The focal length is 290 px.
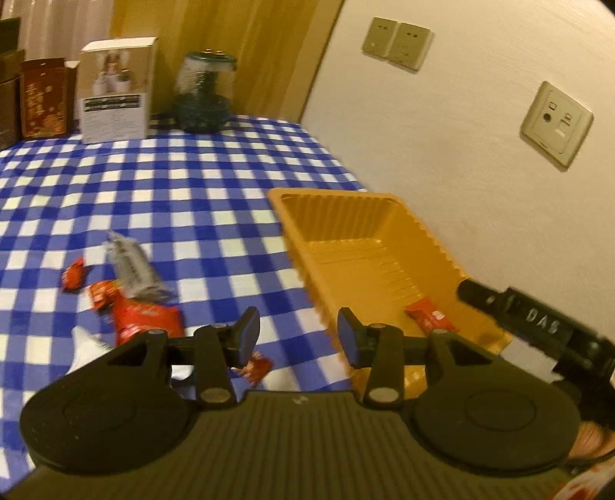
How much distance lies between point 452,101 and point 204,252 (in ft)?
1.372

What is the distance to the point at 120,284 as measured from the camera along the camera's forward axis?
22.4 cm

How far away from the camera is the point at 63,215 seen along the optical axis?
0.921ft

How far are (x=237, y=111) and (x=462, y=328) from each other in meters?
0.659

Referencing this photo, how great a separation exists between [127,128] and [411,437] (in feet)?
1.876

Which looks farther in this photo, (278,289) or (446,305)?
(446,305)

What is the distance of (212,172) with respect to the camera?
0.443m

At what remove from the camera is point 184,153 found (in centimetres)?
46.1

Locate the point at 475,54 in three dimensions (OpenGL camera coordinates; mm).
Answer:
(267, 283, -302)

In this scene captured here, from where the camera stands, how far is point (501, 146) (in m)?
0.305

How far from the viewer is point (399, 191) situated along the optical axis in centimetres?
48.3

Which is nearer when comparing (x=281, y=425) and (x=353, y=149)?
(x=281, y=425)

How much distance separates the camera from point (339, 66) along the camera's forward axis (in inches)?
22.87

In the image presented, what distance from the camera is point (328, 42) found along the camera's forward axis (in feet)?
1.962

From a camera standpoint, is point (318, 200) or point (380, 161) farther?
point (380, 161)

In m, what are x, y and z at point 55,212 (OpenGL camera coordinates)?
(-0.325, 0.041, -0.279)

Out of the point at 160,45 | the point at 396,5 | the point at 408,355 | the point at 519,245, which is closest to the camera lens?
the point at 408,355

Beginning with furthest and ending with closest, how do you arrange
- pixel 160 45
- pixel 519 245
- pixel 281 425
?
pixel 160 45 → pixel 519 245 → pixel 281 425

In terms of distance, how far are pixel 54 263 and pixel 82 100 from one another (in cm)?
32.0

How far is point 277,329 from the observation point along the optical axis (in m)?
0.269

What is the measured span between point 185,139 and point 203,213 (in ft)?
0.763

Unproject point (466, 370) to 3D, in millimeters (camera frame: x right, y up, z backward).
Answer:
(46, -35, -63)

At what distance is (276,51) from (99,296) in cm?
63.1
